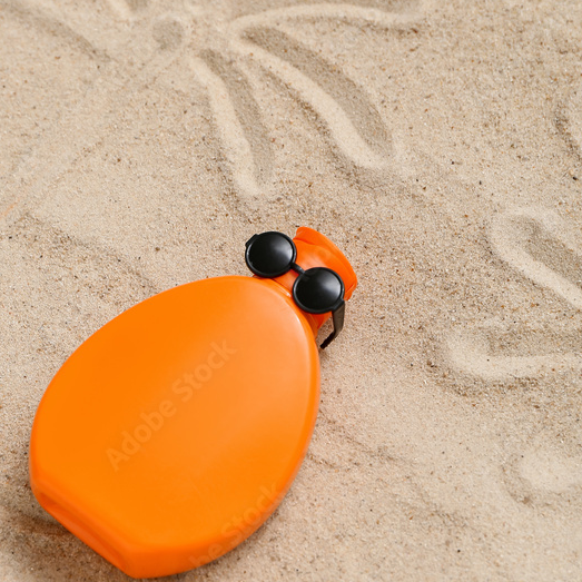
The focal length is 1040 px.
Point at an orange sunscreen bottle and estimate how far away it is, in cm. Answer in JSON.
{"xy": [190, 411], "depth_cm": 43.9}
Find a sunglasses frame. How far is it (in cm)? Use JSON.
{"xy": [302, 274], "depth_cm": 45.6}
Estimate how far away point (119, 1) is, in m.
0.54
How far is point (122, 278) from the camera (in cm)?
50.9
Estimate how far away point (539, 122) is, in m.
0.52
